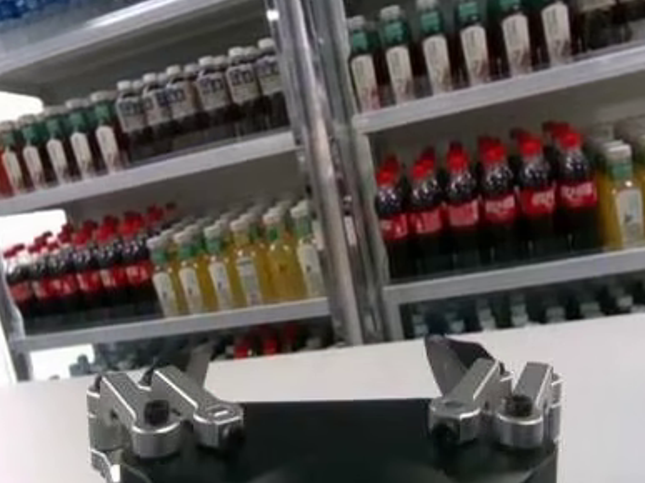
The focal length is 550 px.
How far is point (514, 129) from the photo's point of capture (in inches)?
50.59

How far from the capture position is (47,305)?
4.530ft

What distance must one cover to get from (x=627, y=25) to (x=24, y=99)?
1.824 meters

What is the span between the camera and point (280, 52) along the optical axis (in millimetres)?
1017

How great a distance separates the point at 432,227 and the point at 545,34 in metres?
0.418

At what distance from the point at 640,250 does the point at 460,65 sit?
0.483 metres

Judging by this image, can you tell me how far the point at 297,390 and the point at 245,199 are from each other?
98.1cm

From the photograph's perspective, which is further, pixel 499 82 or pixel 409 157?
pixel 409 157

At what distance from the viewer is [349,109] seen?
1.109 meters

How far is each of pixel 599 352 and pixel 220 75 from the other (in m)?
0.944

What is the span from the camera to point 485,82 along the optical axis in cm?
107.7

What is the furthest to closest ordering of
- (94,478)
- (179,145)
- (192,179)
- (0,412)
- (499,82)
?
1. (192,179)
2. (179,145)
3. (499,82)
4. (0,412)
5. (94,478)

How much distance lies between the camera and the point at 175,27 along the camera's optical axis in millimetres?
1288

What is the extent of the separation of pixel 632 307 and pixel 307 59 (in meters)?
0.819

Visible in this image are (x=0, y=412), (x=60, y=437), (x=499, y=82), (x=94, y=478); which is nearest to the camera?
(x=94, y=478)

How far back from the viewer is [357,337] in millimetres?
1100

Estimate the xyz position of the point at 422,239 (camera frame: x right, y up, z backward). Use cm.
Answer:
(20.2, 0.5, -113.4)

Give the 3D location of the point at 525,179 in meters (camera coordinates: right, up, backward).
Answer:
(0.388, 0.120, -1.067)

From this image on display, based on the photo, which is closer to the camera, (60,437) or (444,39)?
(60,437)

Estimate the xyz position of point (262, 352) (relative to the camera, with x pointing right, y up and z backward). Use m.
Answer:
(-0.144, -0.263, -1.318)

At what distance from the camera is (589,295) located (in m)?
1.241

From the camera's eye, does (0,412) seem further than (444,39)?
No

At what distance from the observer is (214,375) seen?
70.0cm
